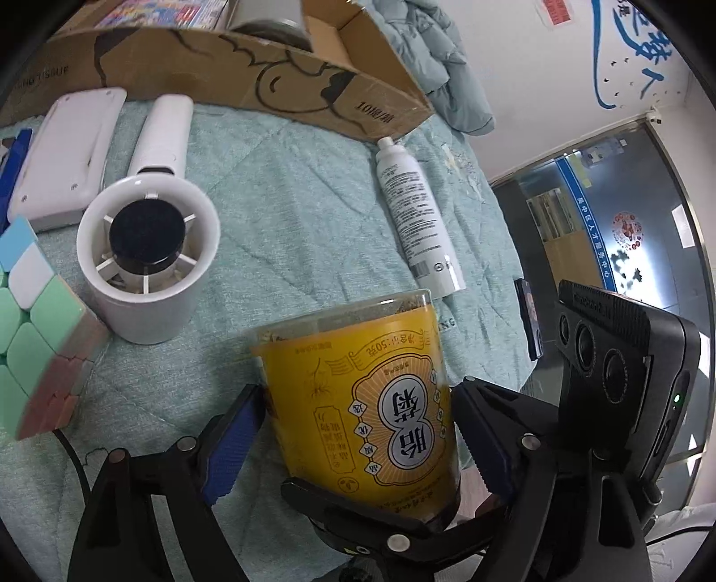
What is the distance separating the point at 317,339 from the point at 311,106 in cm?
21.9

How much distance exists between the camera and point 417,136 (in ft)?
1.081

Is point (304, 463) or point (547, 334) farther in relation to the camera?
point (547, 334)

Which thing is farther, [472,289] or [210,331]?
[472,289]

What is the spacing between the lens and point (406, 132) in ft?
0.857

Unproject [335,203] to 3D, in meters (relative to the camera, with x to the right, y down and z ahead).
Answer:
(-0.019, -0.088, 0.215)

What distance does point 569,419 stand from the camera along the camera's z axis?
8.0 cm

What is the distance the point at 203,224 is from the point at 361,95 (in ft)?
0.653

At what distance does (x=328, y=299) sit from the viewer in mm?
188

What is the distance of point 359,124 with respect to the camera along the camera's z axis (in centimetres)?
23.5

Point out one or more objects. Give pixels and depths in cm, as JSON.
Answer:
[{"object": "yellow jar", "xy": [372, 403], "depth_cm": 9.1}]

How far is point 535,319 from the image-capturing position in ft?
1.686

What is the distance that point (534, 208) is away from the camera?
2036 mm

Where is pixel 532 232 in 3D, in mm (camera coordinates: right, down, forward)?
(1606, -722, 2094)

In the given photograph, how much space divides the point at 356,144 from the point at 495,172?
2.448 meters

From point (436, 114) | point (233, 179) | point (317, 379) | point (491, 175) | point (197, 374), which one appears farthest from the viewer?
point (491, 175)

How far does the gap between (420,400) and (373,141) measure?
0.926ft

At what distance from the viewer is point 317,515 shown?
0.080m
